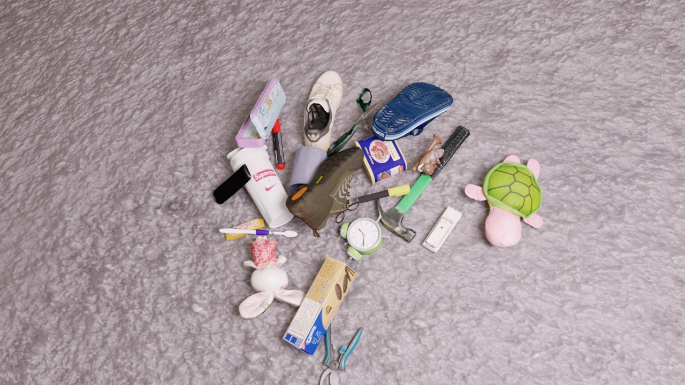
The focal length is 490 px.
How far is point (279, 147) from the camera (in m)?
1.260
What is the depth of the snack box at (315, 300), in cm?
106.9
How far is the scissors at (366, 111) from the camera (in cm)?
124.0
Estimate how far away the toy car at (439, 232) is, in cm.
111.4
